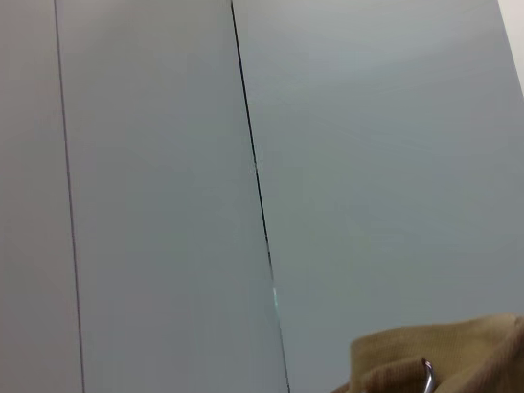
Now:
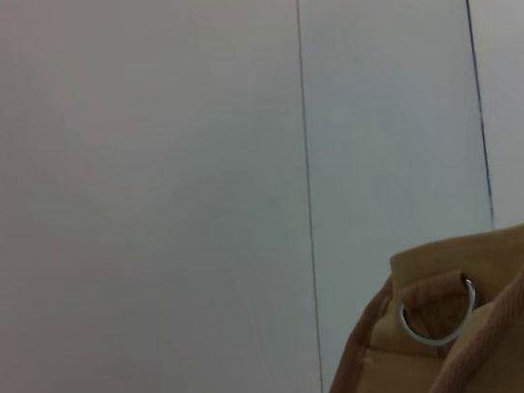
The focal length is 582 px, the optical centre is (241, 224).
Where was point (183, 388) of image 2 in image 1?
out of view
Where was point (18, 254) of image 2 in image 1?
out of view
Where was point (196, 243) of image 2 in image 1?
out of view
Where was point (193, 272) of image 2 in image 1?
out of view
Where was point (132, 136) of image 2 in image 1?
out of view
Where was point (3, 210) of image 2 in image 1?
out of view
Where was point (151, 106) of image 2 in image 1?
out of view
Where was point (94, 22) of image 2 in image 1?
out of view
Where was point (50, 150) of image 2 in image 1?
out of view
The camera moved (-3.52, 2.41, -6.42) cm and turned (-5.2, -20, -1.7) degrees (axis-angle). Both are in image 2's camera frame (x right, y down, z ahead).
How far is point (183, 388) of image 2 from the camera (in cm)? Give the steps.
Match in image 1: out of view, so can't triangulate
Estimated depth ≈ 50.9 cm
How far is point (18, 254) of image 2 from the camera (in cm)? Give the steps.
Match in image 1: out of view, so can't triangulate
Estimated depth ≈ 45.1 cm
